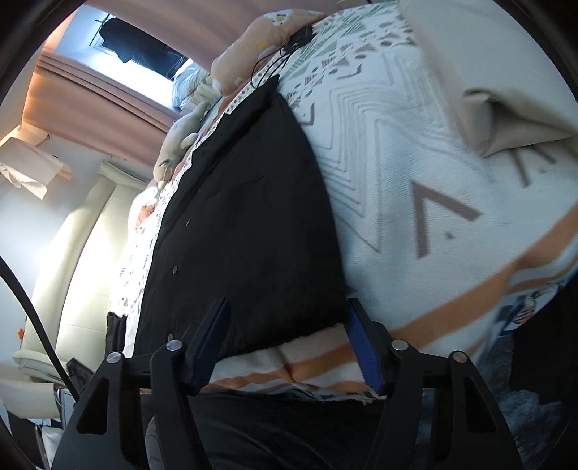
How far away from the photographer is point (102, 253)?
123.7 cm

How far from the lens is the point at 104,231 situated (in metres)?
1.334

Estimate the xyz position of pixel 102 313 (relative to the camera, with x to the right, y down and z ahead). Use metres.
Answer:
(-1.125, 0.430, 1.031)

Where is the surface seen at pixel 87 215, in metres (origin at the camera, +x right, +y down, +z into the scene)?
(-1.526, -0.217, 1.282)

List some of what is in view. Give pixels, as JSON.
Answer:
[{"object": "beige cloth", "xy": [506, 108]}]

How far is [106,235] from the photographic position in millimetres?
1327

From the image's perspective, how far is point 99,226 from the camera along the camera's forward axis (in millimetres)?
1326

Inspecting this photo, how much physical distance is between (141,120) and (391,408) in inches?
81.03

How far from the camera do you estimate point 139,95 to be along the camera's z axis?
4.030 ft

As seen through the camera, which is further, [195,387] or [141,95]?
[141,95]

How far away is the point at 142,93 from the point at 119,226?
1078mm

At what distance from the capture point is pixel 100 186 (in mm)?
1484

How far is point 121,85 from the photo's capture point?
3.609ft

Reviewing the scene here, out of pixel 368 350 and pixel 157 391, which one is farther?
pixel 368 350

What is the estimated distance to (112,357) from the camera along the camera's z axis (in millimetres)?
65

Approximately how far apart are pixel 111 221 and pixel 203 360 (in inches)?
74.70

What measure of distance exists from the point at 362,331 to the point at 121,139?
6.965ft
